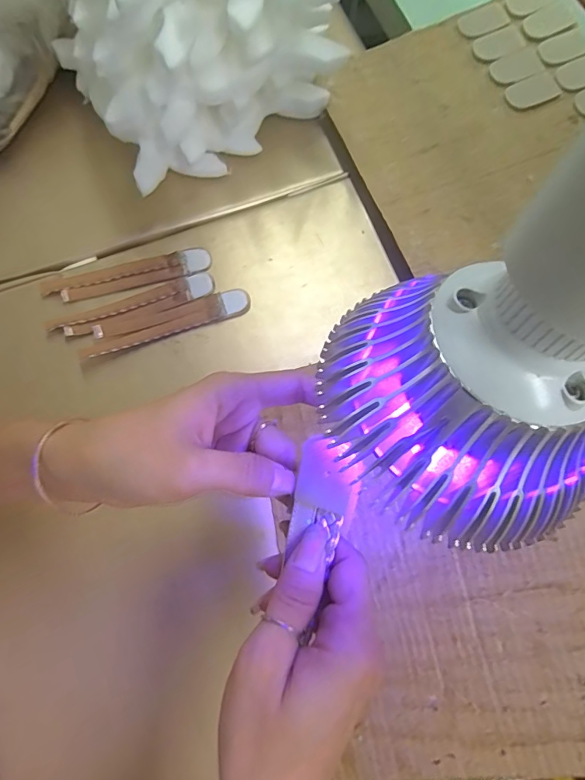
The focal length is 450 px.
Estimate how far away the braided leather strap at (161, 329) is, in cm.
40.4
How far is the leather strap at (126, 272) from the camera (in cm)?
41.9
